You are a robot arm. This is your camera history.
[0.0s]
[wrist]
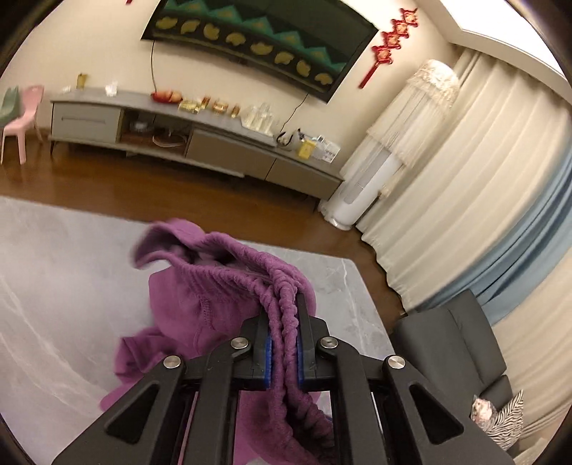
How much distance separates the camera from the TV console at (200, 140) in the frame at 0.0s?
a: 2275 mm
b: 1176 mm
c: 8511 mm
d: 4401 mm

b

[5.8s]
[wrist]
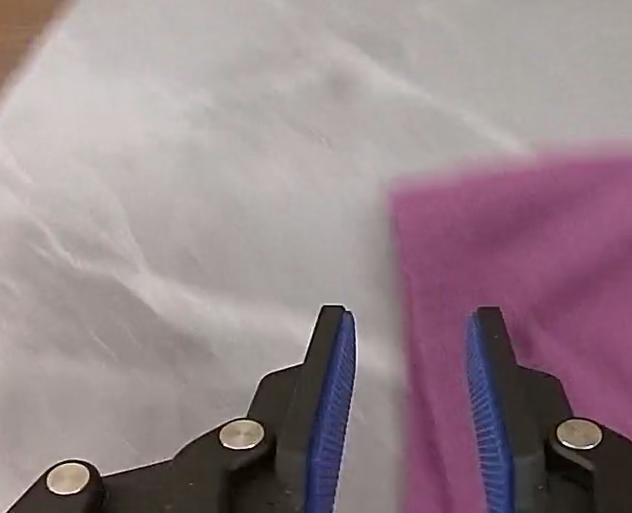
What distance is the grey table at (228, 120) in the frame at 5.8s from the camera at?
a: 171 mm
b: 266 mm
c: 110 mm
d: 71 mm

b

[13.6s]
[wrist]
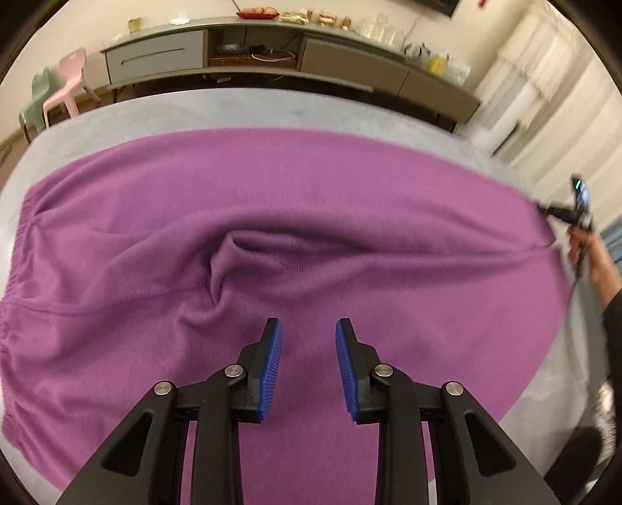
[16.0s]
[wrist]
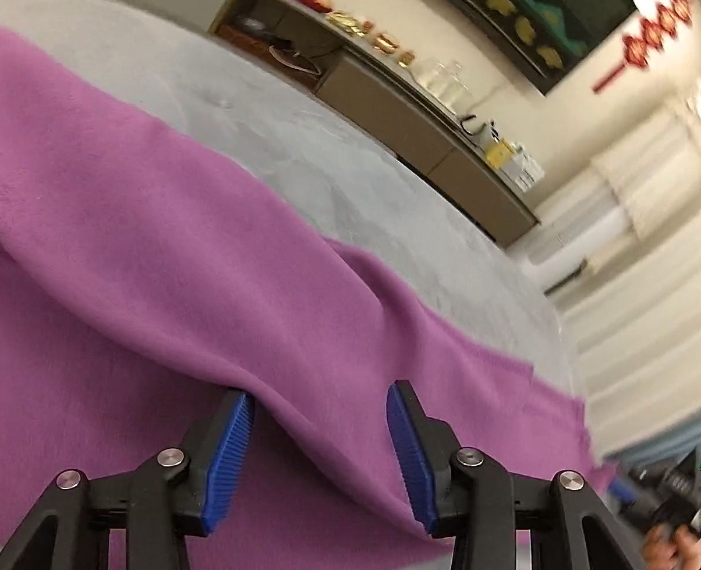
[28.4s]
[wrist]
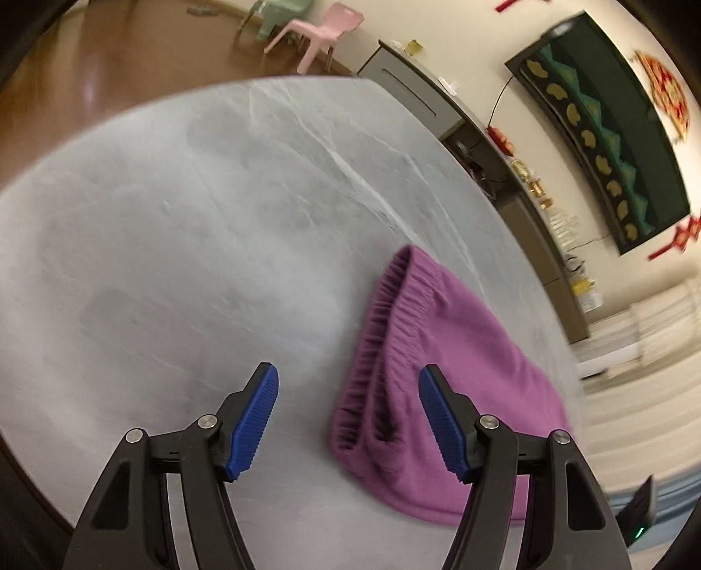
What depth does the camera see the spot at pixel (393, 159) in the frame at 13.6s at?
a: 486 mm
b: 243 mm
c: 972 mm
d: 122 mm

b

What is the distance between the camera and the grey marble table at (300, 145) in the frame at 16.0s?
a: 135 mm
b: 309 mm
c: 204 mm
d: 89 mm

b

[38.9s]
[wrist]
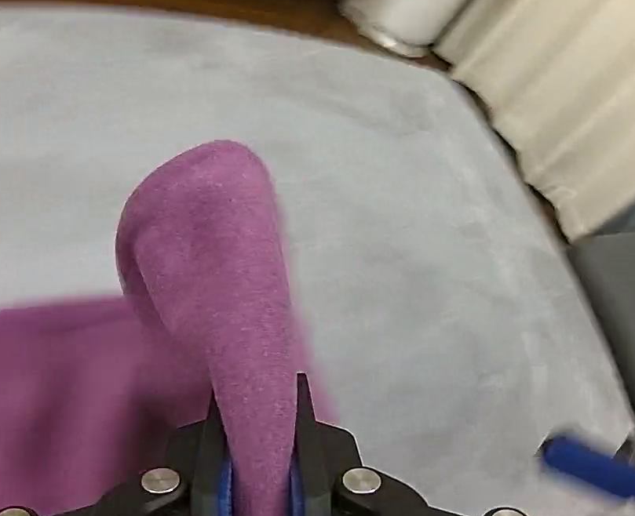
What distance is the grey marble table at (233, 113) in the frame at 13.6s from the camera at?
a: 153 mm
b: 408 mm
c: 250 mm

c

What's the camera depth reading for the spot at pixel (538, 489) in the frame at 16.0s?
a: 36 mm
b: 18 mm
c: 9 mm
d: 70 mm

d

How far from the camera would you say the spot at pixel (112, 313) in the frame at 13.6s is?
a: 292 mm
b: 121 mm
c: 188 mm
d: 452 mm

b

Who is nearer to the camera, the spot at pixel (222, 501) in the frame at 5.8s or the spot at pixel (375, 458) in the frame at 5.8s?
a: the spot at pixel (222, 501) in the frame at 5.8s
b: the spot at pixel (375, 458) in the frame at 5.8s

a

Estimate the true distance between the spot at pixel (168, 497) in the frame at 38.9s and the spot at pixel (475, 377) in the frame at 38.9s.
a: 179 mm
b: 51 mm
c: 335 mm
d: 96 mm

c

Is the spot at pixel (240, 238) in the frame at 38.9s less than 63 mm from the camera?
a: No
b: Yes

a

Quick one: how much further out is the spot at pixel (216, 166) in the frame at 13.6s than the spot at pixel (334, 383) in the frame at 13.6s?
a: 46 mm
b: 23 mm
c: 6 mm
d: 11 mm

a

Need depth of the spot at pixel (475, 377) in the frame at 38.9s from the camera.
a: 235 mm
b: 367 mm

b

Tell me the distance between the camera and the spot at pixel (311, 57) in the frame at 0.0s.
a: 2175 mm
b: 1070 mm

b

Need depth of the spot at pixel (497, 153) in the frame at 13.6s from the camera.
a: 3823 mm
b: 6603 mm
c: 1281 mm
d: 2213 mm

c

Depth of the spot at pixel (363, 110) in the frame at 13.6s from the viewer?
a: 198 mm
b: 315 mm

b

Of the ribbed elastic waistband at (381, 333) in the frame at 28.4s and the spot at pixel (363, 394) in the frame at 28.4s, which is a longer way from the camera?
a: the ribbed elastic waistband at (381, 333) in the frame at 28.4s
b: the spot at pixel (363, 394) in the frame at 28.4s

a

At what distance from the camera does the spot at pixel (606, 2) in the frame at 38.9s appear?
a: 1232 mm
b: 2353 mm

a

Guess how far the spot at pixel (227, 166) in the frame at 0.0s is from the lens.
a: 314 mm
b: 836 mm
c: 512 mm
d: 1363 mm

d

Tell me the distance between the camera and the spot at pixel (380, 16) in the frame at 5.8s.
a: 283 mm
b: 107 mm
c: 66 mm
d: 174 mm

a

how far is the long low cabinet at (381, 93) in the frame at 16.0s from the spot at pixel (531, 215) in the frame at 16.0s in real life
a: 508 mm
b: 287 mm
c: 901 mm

c

